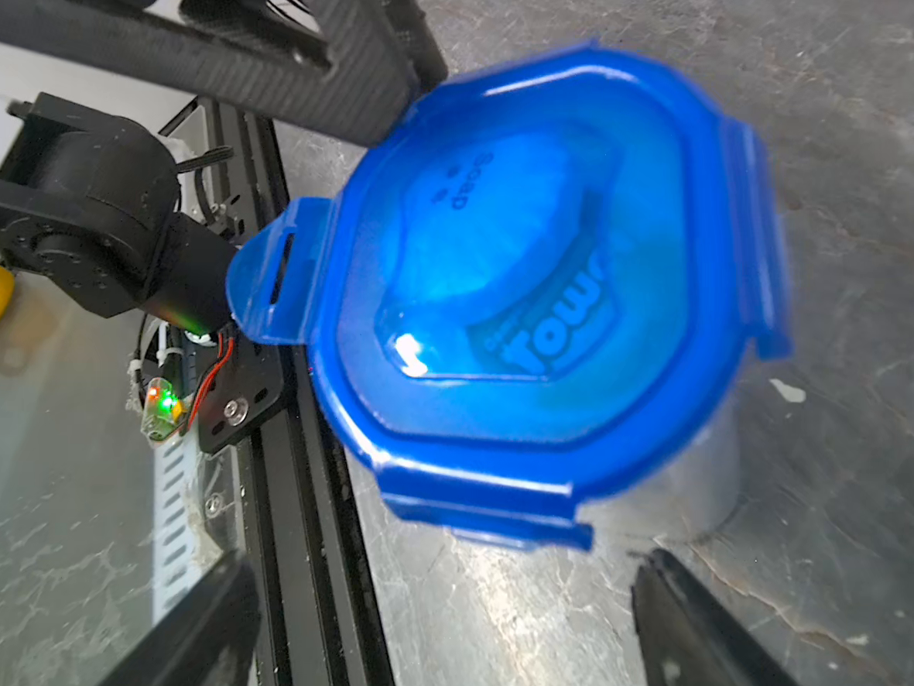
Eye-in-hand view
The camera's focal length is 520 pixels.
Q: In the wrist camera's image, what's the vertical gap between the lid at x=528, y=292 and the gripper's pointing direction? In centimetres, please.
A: Shift 4.6 centimeters up to line up.
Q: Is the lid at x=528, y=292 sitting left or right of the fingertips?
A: Right, judging by the image.
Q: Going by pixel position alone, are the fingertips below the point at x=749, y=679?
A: No.
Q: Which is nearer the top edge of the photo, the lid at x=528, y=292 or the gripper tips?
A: The lid at x=528, y=292 is closer to the top edge than the gripper tips.
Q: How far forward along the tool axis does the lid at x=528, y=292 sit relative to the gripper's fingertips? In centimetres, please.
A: I'd say 1.6 centimeters.
